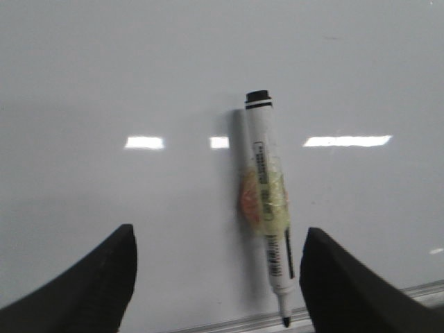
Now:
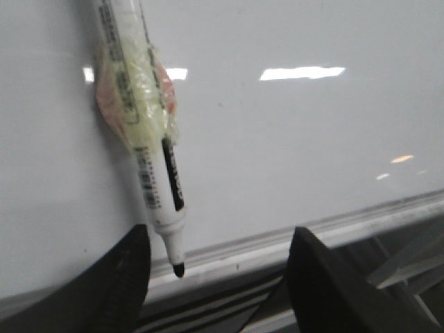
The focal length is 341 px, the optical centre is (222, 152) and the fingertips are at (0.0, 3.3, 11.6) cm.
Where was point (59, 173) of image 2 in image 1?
[211, 247]
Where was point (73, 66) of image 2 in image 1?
[227, 181]
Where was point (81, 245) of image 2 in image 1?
[218, 299]
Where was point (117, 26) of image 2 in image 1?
[267, 164]
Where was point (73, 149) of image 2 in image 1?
[221, 232]
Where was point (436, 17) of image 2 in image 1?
out of view
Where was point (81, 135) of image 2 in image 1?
[226, 223]
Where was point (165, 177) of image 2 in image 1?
[286, 255]
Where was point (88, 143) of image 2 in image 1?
[230, 229]
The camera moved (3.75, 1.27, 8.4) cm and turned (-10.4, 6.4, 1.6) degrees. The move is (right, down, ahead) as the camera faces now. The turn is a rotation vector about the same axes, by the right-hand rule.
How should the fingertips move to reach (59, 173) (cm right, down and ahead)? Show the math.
Same point in image 1: (211, 247)
Lens distortion: small
Corrected for the turn = (211, 247) rotated by (10.4, -6.4, -1.6) degrees = (175, 184)
Disparity in x = 175 - 59 = 116 px
Pixels from centre = 175 - 222 = -47 px
Depth = (focal length * move right - pixels from centre * move ahead) / disparity = (341 * 3.75 - (-47) * 8.4) / 116 = (1278.75 - (-394.8)) / 116 = 1673.55 / 116 = 14.4 cm
Right of the camera = (x - centre x) * depth / focal length = (59 - 222) * 14.4 / 341 = -6.9 cm
Down from the camera = (y - centre y) * depth / focal length = (173 - 152) * 14.4 / 341 = 0.9 cm
From the fingertips = (right, down, depth) - fingertips = (-6.9, 0.9, 14.4) - (0.0, 3.3, 11.6) = (-6.9, -2.4, 2.8) cm
Would the fingertips close on that exact spot? no
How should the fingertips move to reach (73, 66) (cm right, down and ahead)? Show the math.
Same point in image 1: (227, 181)
Lens distortion: small
Corrected for the turn = (227, 181) rotated by (10.4, -6.4, -1.6) degrees = (189, 119)
Disparity in x = 189 - 73 = 116 px
Pixels from centre = 189 - 222 = -33 px
Depth = (focal length * move right - pixels from centre * move ahead) / disparity = (341 * 3.75 - (-33) * 8.4) / 116 = (1278.75 - (-277.2)) / 116 = 1555.95 / 116 = 13.4 cm
Right of the camera = (x - centre x) * depth / focal length = (73 - 222) * 13.4 / 341 = -5.9 cm
Down from the camera = (y - centre y) * depth / focal length = (66 - 152) * 13.4 / 341 = -3.4 cm
From the fingertips = (right, down, depth) - fingertips = (-5.9, -3.4, 13.4) - (0.0, 3.3, 11.6) = (-5.9, -6.7, 1.8) cm
Would the fingertips close on that exact spot? no
